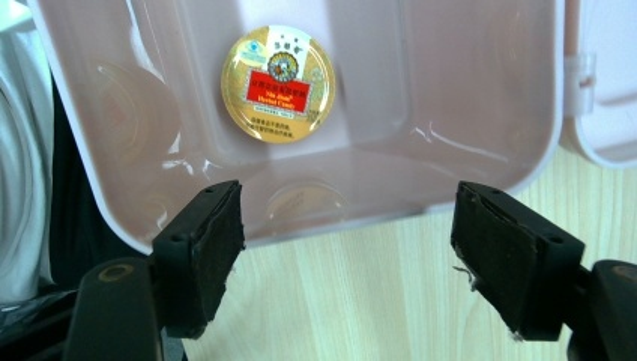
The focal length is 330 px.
For a 9.4 centimeters opening, is the round herbal candy tin near (277,77) narrow enough?
Yes
If I'm looking through this camera, how far away is the red label near (284,95), in centimetres?
19.8 centimeters
Measure the straight-line distance from the red label near (284,95) to the round herbal candy tin near (277,77). Use centimetres.
1.1 centimeters
depth check: the lid near (600,44) vs the round herbal candy tin near (277,77), which is farther
The round herbal candy tin
